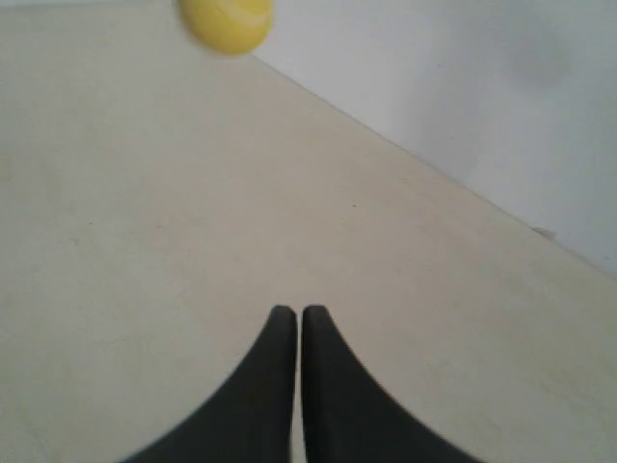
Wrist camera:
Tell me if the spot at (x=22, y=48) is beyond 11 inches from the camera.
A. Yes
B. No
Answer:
A
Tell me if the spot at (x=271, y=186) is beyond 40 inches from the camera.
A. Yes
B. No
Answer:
B
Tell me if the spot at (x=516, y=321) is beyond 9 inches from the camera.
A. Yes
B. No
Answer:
A
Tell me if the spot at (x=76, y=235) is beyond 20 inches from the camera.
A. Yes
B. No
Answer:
B
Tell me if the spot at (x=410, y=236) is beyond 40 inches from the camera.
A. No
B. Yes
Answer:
A
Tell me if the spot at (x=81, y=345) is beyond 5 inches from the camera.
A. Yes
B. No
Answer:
A
